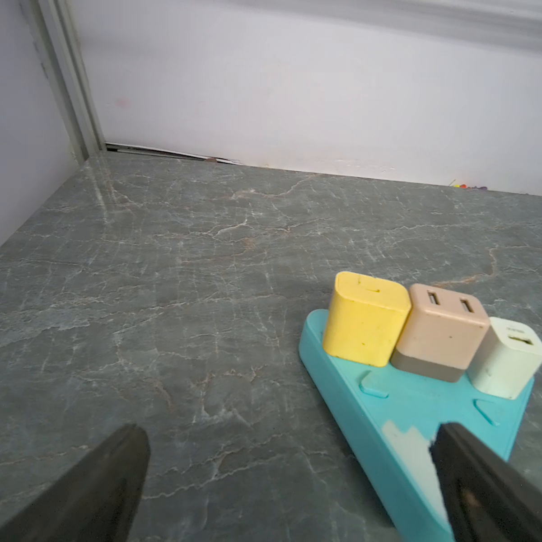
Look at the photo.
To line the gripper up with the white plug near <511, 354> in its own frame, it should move 12.2 cm to the right and 2.5 cm down.
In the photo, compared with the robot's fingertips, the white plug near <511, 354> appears higher.
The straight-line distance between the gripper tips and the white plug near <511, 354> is 13.9 cm.
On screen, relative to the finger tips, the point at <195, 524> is lower.
